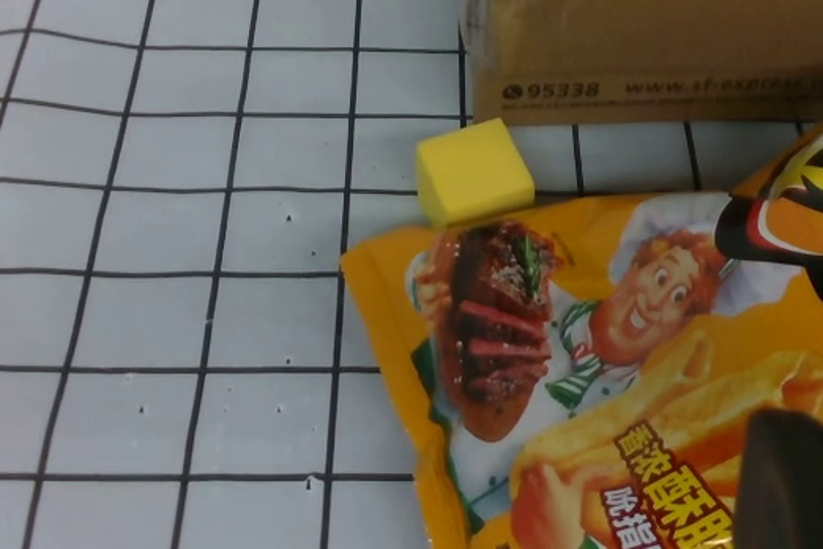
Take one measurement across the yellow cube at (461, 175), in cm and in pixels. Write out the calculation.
Real span ≈ 4.3 cm
Endpoints: (419, 187), (522, 159)
Apparent span = √((522 - 419)² + (187 - 159)²) = 107 px
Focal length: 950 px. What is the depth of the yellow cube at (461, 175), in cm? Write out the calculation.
Depth = focal length × real span / apparent span = 950 × 4.3 / 107 = 38.2 cm
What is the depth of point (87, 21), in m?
0.454
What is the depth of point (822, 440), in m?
0.100
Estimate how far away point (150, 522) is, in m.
0.324
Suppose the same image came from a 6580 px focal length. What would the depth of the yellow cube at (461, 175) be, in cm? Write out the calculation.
Depth = focal length × real span / apparent span = 6580 × 4.3 / 107 = 264.4 cm
